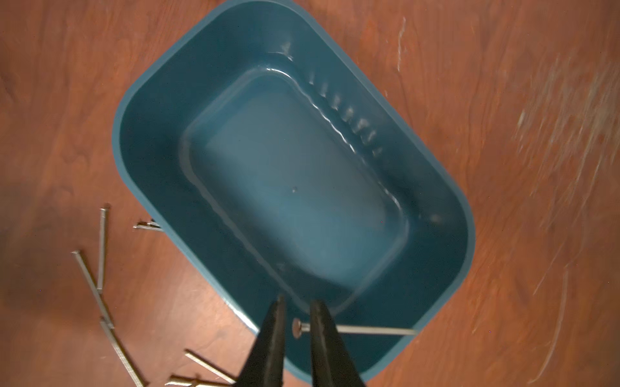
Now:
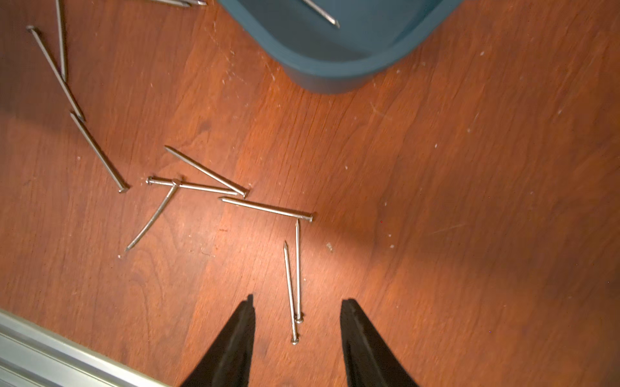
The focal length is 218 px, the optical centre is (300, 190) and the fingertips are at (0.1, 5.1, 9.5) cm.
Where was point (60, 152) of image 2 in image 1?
[85, 352]
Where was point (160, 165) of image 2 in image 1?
[179, 365]
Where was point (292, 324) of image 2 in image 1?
out of view
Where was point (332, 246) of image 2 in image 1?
out of view
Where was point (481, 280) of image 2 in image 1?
out of view
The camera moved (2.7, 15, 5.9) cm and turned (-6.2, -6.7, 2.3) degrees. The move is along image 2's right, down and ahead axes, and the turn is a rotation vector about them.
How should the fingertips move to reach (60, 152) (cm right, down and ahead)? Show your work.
Same point in image 1: (85, 352)
Lens distortion: small, but non-square pixels can throw off triangulation
Depth ≈ 17.3 cm
Right of the camera ≈ -19.1 cm
Down from the camera ≈ -2.8 cm
From the fingertips = (right, down, depth) − fingertips = (-19.1, -2.8, 17.3) − (0.1, 5.1, 9.5) = (-19.2, -7.9, 7.8) cm
Between the fingers? no
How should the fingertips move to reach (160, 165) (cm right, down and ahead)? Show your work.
Same point in image 1: (179, 365)
Lens distortion: small, but non-square pixels can throw off triangulation
Depth ≈ 17.0 cm
Right of the camera ≈ -10.9 cm
Down from the camera ≈ -1.8 cm
From the fingertips = (right, down, depth) − fingertips = (-10.9, -1.8, 17.0) − (0.1, 5.1, 9.5) = (-11.0, -6.9, 7.5) cm
Between the fingers? no
